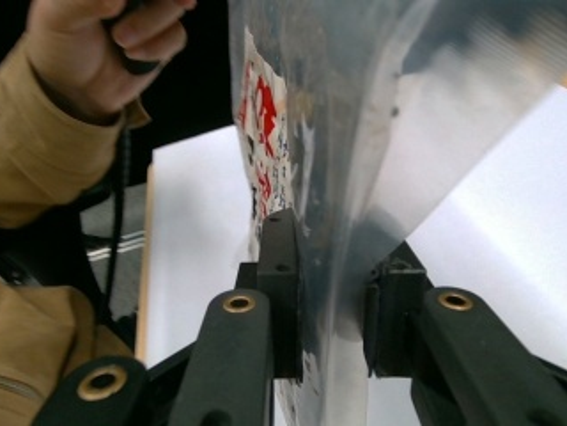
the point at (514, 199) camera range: 335 mm
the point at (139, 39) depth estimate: 227 mm
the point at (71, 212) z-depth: 497 mm
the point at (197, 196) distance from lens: 439 mm
